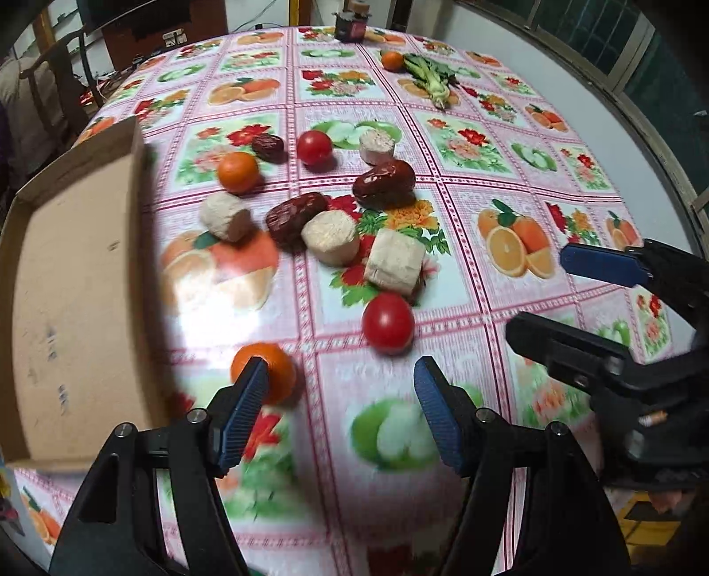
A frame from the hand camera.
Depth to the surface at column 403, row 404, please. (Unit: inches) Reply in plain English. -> In camera coordinates, the surface at column 403, row 404 has a depth of 5.9 inches.
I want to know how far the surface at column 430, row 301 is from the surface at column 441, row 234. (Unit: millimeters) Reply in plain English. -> The real-world distance between the surface at column 430, row 301 and the surface at column 441, row 234 is approximately 57 millimeters.
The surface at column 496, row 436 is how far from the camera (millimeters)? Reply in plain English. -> The surface at column 496, row 436 sits 63 millimeters from the camera.
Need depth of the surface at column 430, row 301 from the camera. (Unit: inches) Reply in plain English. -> Along the camera's viewing axis, the surface at column 430, row 301 is 6.8 inches out.
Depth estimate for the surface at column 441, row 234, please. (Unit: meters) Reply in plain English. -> The camera sees the surface at column 441, row 234 at a depth of 0.194 meters.
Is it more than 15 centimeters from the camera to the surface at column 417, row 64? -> Yes.
